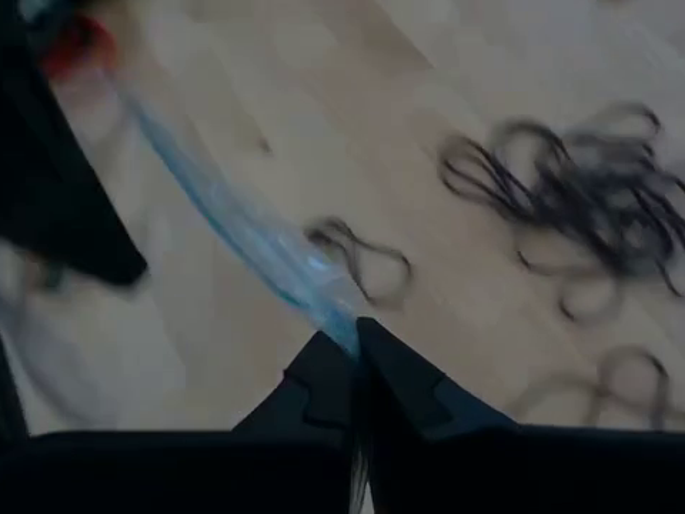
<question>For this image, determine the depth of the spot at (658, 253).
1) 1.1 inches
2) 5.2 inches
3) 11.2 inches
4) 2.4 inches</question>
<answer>3) 11.2 inches</answer>
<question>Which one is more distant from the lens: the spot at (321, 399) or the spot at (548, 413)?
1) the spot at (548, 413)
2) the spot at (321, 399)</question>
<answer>1) the spot at (548, 413)</answer>
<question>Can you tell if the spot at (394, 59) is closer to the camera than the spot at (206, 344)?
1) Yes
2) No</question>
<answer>2) No</answer>
